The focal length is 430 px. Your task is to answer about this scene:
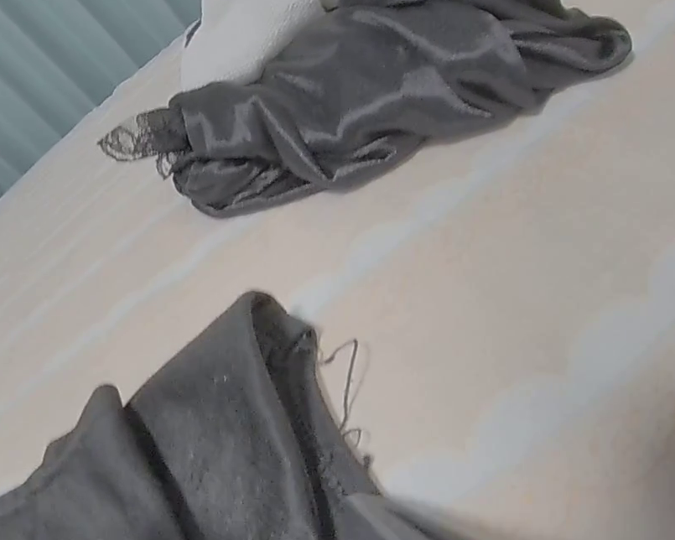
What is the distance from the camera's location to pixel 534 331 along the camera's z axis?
0.379 ft

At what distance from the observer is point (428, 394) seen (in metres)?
0.116

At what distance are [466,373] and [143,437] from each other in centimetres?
10.1

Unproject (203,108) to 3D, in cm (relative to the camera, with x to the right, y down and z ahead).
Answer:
(-6.4, -8.4, 21.2)

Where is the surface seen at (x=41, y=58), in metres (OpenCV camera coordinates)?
(-0.892, -0.722, 1.104)

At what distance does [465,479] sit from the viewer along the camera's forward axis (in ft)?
0.321

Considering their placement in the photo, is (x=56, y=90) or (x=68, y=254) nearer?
(x=68, y=254)

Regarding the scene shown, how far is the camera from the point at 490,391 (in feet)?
0.361

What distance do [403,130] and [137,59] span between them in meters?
1.407

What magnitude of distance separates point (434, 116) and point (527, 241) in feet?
0.211

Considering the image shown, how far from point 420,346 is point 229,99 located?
0.151 metres

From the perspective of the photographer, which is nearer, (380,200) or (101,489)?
(101,489)

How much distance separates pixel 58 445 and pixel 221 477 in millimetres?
79

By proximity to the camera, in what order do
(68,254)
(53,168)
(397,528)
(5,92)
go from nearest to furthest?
(397,528), (68,254), (53,168), (5,92)

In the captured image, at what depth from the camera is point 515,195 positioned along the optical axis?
0.148m

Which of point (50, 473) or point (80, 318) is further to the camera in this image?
point (80, 318)

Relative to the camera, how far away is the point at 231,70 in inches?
9.15

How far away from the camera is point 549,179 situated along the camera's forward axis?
14.6 centimetres

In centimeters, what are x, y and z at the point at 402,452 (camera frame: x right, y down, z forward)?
(1.8, 4.4, 10.8)

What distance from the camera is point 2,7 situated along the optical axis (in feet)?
3.164

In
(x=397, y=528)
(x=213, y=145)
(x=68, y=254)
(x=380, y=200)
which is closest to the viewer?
(x=397, y=528)

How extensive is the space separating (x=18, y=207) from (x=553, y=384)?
2.683 feet

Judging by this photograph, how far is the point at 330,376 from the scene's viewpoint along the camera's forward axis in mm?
132
